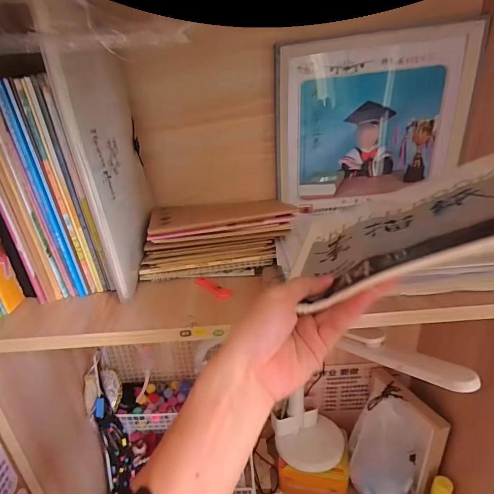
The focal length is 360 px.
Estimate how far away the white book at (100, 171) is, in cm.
44.6
